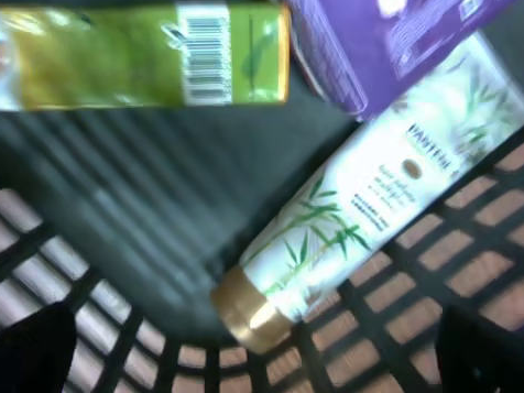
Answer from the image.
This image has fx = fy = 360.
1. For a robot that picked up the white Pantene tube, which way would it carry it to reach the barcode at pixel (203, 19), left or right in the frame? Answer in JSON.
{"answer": "left"}
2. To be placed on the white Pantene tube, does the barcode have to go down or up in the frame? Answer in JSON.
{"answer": "down"}
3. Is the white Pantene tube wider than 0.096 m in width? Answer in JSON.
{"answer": false}
